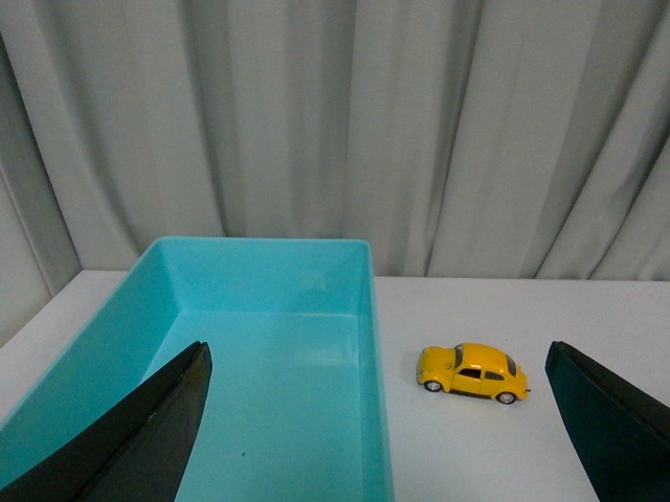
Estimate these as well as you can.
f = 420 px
how far between the yellow beetle toy at pixel <474, 371> and the point at <607, 182>
Options: 3.0 cm | 6.4 cm | 13.7 cm | 29.1 cm
29.1 cm
What's the distance from my viewpoint to the yellow beetle toy at pixel <474, 371>?
Options: 39.5 cm | 60.4 cm
39.5 cm
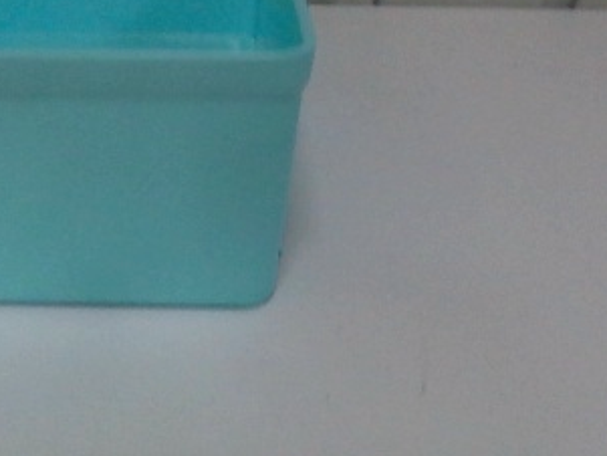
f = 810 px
how far between the point at <11, 226> and the point at <122, 388>
Options: 17.7 cm | 27.8 cm | 7.2 cm | 11.3 cm
7.2 cm
What's the distance from my viewpoint to the point at <11, 226>?
Options: 28.7 cm | 49.4 cm
28.7 cm
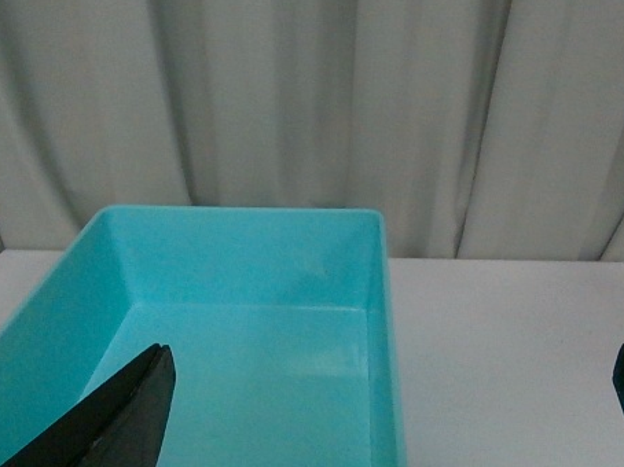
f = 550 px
how far between the point at <140, 383> and the point at <513, 114>
Options: 71.4 cm | 45.7 cm
45.7 cm
What's the distance from my viewpoint to the point at <513, 114>?
Options: 25.9 cm | 87.0 cm | 47.5 cm
47.5 cm
